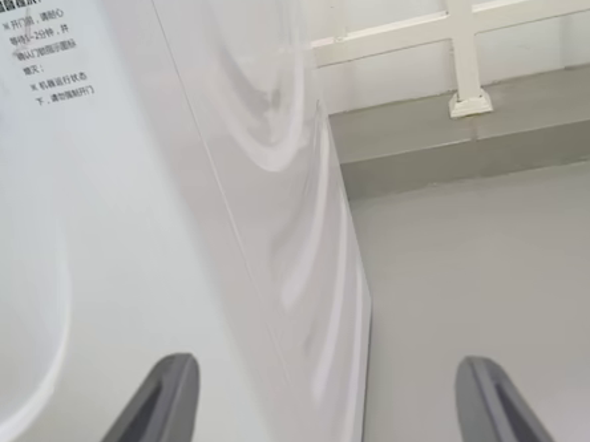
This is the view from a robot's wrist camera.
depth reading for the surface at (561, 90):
119.9 cm.
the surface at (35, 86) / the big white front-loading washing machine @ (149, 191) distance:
6.7 cm.
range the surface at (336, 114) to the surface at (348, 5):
20.2 cm.
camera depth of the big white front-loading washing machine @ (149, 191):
32.4 cm.
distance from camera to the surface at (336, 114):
133.8 cm.
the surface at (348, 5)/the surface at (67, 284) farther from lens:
The surface at (348, 5).
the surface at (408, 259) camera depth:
97.4 cm.
